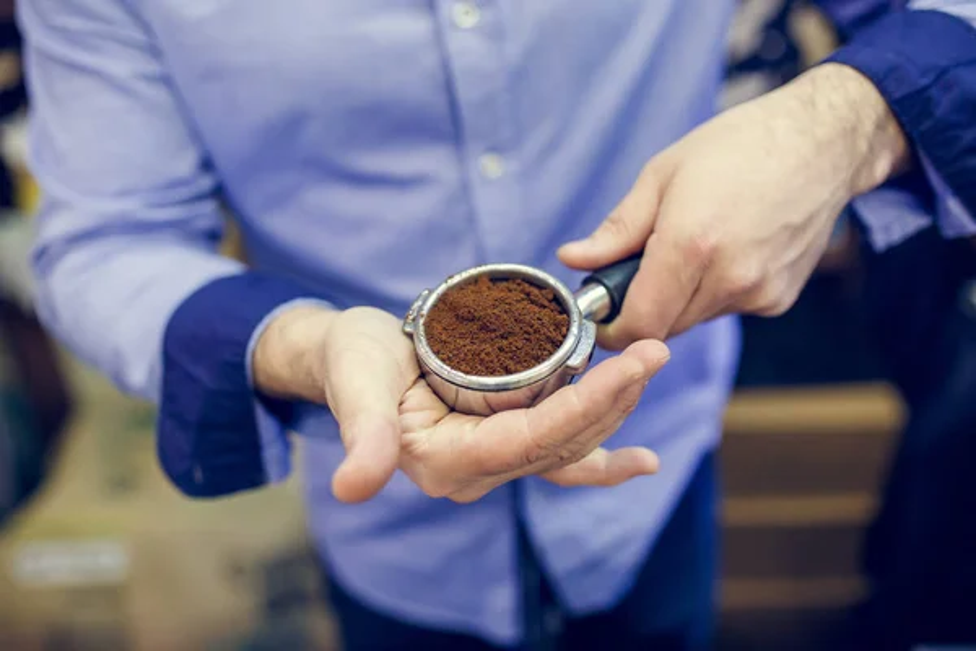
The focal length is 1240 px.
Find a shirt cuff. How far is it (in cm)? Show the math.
Position in the image: (222, 389)
Edge pixels: (213, 495), (231, 275)
Apparent span = √((231 − 213)² + (495 − 275)²) = 221 px
True span ≈ 9.3 cm
Depth = focal length × true span ÷ apparent span = 1240 × 9.3 ÷ 221 = 52.2 cm
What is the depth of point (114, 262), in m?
0.552
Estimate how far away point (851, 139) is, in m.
0.499
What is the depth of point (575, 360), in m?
0.448
